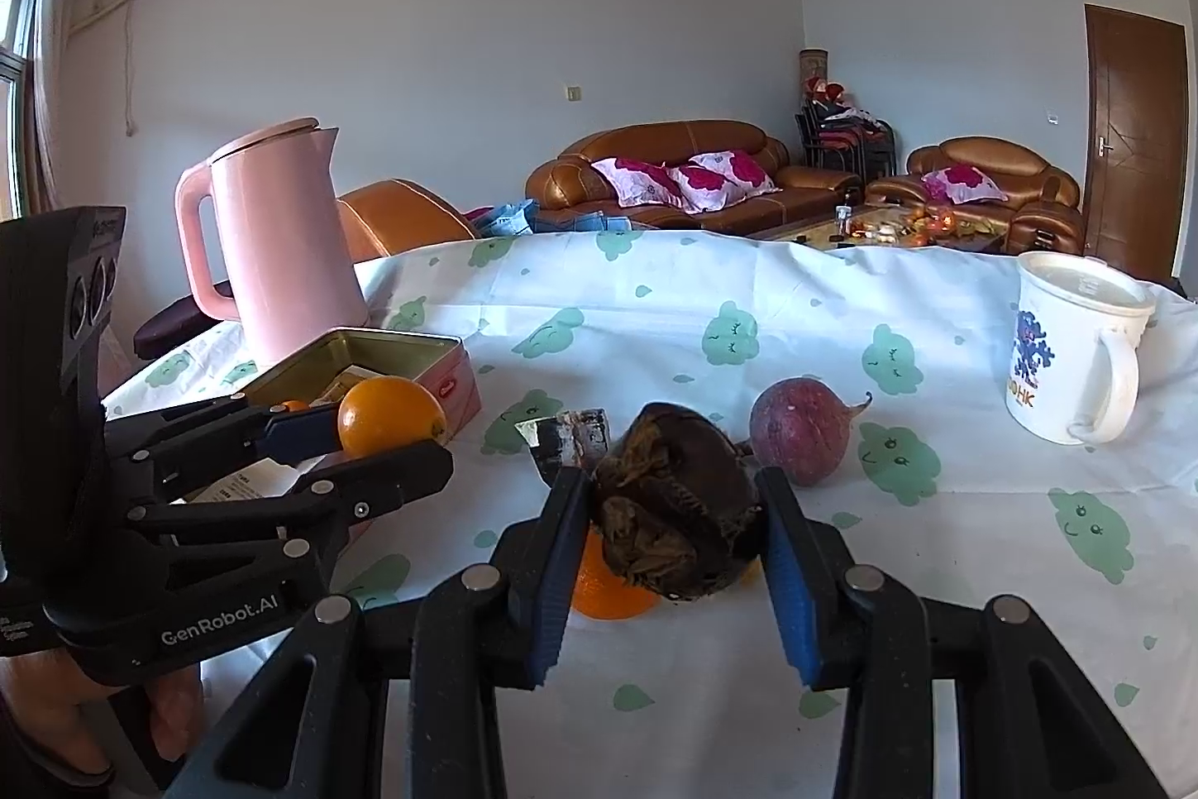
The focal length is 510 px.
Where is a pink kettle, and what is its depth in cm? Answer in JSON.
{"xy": [280, 242], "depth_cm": 34.7}
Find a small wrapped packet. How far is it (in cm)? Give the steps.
Location: (567, 437)
Edges: (531, 455), (609, 424)
Span in pixels = sqrt((609 - 531)**2 + (455 - 424)**2) = 84 px
True span ~ 4.0 cm
Distance from the camera = focal length * true span / span in pixels = 510 * 4.0 / 84 = 24.3 cm
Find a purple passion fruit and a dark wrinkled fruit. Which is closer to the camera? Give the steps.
Purple passion fruit: at (799, 430), depth ~ 21.9 cm
Dark wrinkled fruit: at (675, 511), depth ~ 10.0 cm
Comparison: 10.0 < 21.9
Answer: dark wrinkled fruit
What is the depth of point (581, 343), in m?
0.39
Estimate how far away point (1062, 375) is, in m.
0.22
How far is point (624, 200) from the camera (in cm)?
239.7
